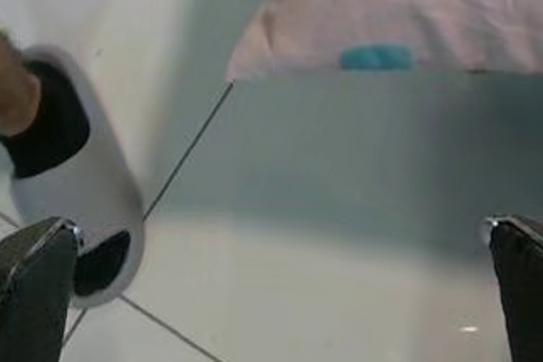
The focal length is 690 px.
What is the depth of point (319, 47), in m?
0.330
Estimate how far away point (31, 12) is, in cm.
85.7
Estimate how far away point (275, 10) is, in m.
0.350
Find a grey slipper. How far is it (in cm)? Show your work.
Location: (111, 206)
Opposite edges: (14, 198), (122, 153)
Apparent span = √((122 - 14)² + (198 - 153)²) = 117 px
True span ≈ 12.9 cm
Distance = focal length · true span / apparent span = 690 · 12.9 / 117 = 76.1 cm
